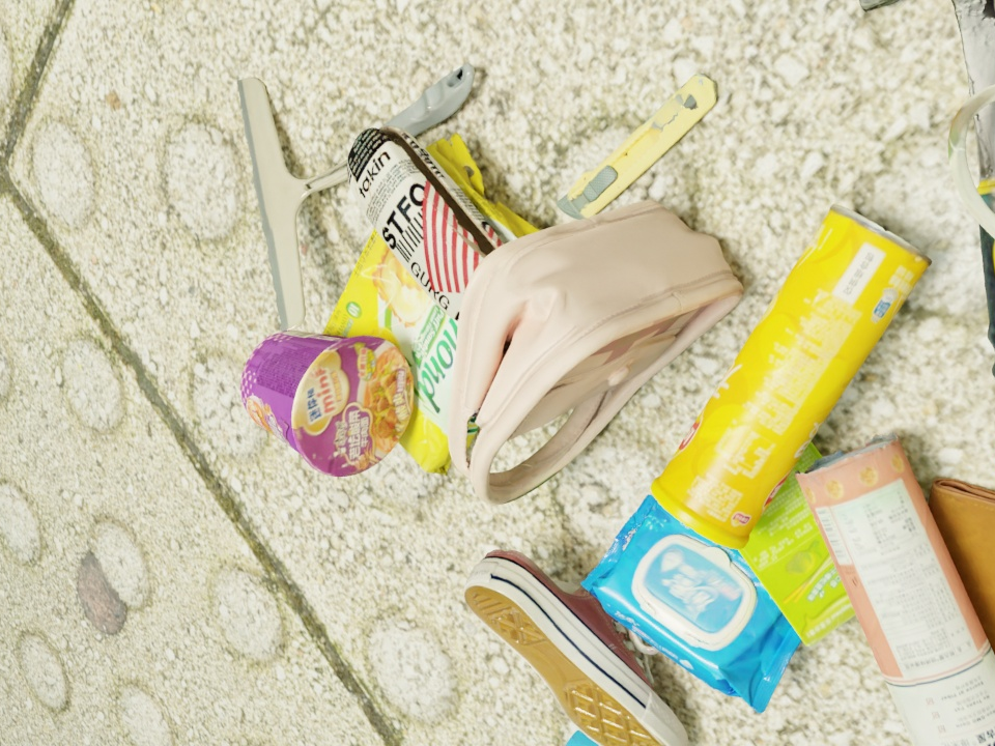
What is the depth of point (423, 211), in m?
0.647
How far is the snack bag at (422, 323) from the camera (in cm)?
76.8
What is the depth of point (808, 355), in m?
0.556
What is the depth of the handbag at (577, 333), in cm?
65.7
